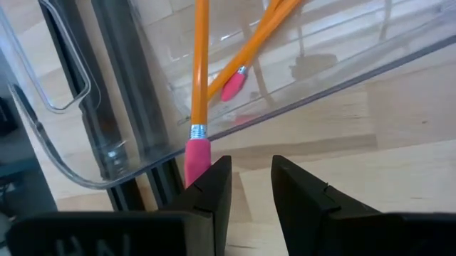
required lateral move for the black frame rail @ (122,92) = Left
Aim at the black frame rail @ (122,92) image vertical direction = Up
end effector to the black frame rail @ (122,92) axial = 0.100 meters
